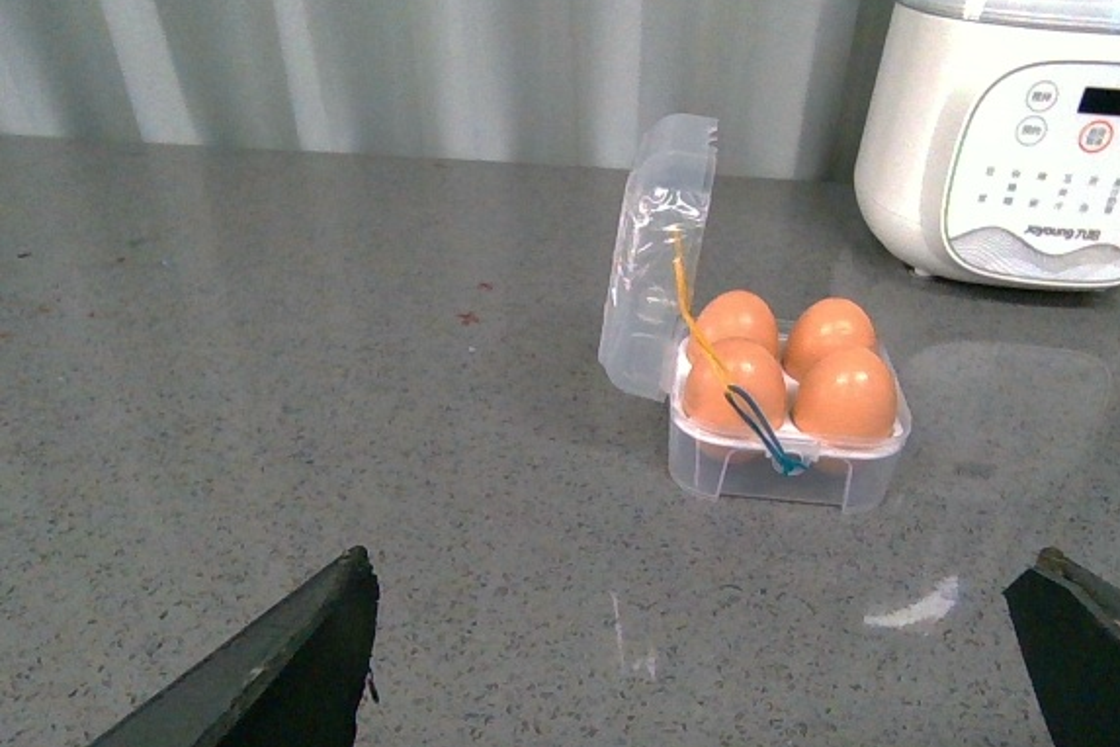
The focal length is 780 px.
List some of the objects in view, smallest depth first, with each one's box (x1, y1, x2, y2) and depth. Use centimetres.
brown egg: [792, 346, 897, 442], 31.1 cm
brown egg: [682, 338, 788, 436], 31.5 cm
brown egg: [784, 297, 876, 379], 34.9 cm
brown egg: [686, 289, 780, 362], 35.1 cm

